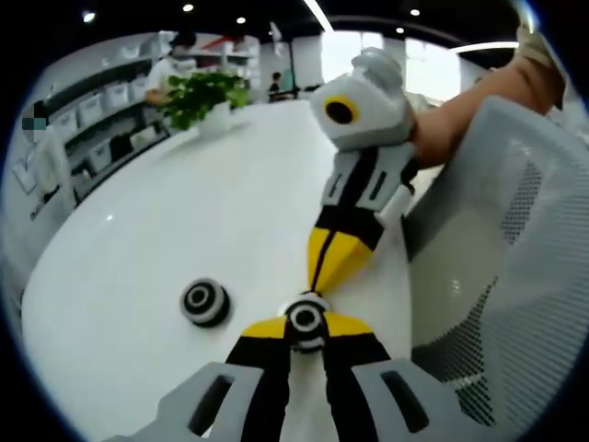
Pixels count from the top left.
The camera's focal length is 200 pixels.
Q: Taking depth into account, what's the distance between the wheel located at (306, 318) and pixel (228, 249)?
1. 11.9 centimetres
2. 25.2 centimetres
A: 1.
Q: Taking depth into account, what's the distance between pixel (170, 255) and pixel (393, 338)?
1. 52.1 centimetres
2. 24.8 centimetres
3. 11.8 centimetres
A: 2.
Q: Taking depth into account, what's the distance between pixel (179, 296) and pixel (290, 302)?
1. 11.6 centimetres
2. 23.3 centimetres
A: 1.
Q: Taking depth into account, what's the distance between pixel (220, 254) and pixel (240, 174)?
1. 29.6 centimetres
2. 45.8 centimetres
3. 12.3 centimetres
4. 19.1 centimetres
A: 4.
